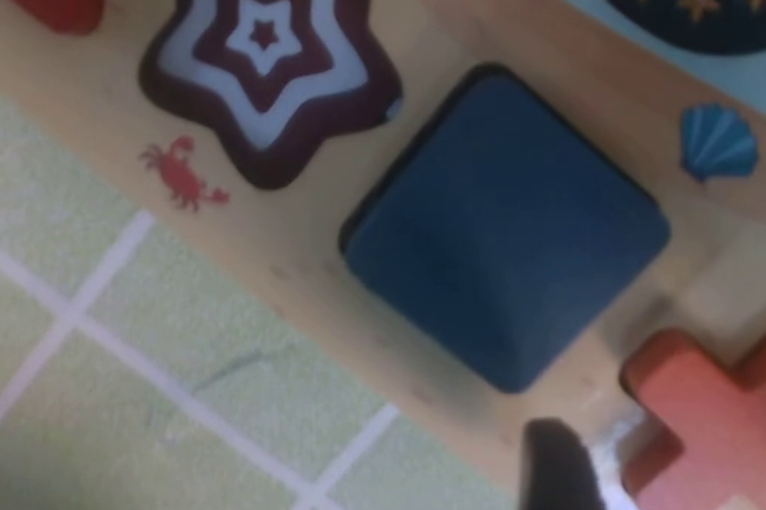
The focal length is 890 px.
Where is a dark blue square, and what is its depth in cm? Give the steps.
Pixel: (506, 223)
Edge pixels: (405, 149), (594, 319)
Span in pixels = √((594 − 405)² + (319 − 149)²) = 254 px
Real span ≈ 3.8 cm
Depth = focal length × real span / span in pixels = 890 × 3.8 / 254 = 13.3 cm
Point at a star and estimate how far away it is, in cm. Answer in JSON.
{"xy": [271, 40], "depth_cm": 13.2}
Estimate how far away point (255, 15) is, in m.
0.131
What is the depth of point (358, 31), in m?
0.131
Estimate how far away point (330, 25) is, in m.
0.131
